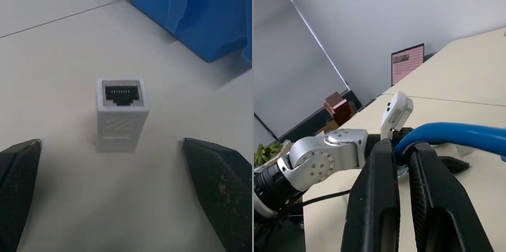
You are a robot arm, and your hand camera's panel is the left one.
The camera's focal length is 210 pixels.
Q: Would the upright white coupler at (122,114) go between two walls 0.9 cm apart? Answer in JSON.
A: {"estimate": false}
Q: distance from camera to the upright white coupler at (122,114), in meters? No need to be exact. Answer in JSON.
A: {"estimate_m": 0.08}
